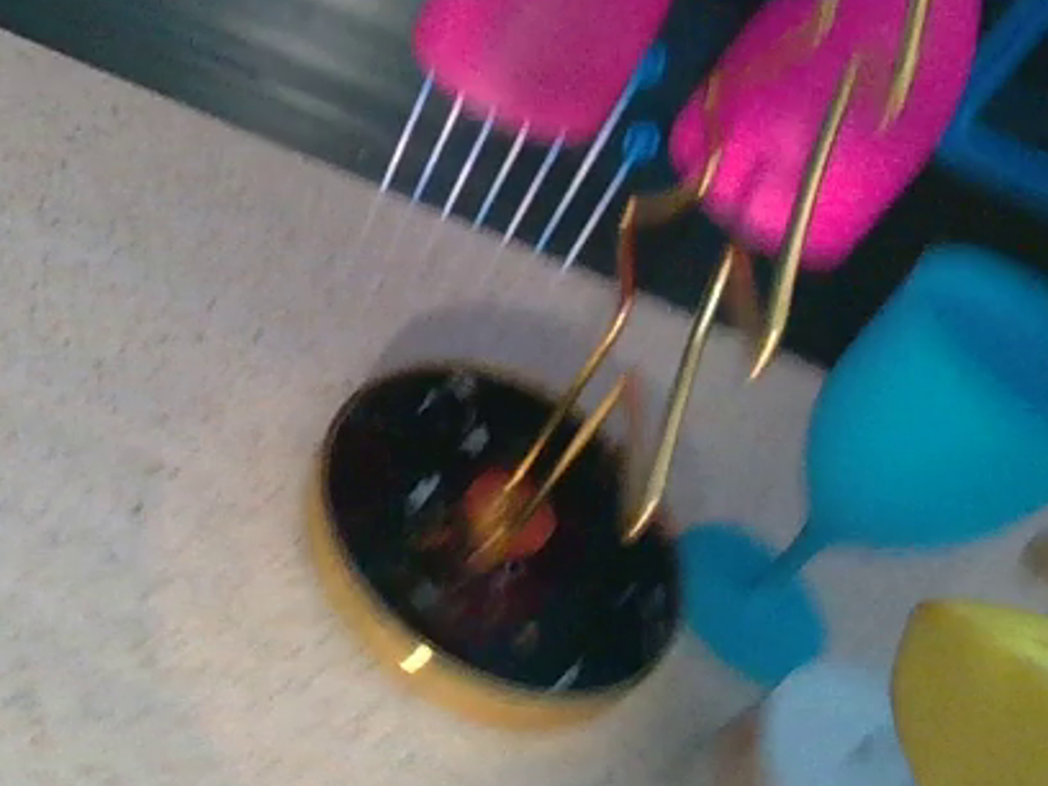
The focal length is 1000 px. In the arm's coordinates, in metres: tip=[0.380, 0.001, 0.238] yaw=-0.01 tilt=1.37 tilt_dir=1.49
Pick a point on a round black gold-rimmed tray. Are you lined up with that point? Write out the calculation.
Round black gold-rimmed tray: at (543, 638)
Spot straight below the gripper: below the image
Error right in the image ≈ 0.130 m
Error up in the image ≈ 0.145 m
Image right, in the arm's axes = (cos(yaw), sin(yaw)) = (cos(-0.01), sin(-0.01)) = (1.000, -0.010)
Image up, in the arm's axes = (-sin(yaw), cos(yaw)) = (0.010, 1.000)
Move = error right · image right + error up · image up = 0.130 · (1.000, -0.010) + 0.145 · (0.010, 1.000) = (0.131, 0.144) m
New position = tip + move = (0.380, 0.001) + (0.131, 0.144) = (0.511, 0.145) m
Distance to move = √(0.131² + 0.144²) = 0.195 m
Lined up (within 0.02 m)? 0.195 ≥ 0.02, so no
